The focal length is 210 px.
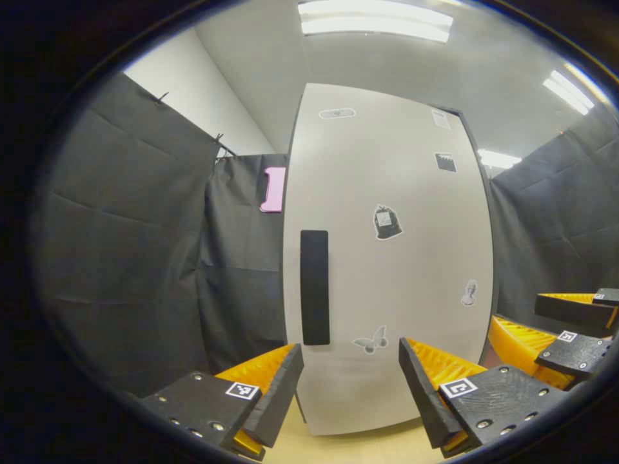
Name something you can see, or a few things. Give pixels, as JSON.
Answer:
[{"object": "cabinet door", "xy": [389, 258]}]

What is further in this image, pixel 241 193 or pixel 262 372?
pixel 241 193

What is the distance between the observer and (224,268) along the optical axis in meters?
0.834

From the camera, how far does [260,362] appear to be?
108mm

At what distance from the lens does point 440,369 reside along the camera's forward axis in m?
0.076

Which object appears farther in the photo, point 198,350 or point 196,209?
point 196,209

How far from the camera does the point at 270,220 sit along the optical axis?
3.097 ft

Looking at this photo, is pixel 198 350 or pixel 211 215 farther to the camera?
pixel 211 215

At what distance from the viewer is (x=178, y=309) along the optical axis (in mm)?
695

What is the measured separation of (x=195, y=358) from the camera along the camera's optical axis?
0.602m

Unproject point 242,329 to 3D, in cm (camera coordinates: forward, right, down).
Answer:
(75.1, -29.9, 45.8)

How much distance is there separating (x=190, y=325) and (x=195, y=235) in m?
0.463

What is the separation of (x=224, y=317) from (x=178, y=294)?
0.767 ft

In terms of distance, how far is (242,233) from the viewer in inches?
35.70

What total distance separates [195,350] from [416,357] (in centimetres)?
89.3

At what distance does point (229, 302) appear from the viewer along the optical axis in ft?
2.560

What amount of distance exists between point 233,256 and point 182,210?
0.415 metres

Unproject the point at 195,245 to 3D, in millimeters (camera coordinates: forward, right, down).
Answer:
(858, -539, 69)
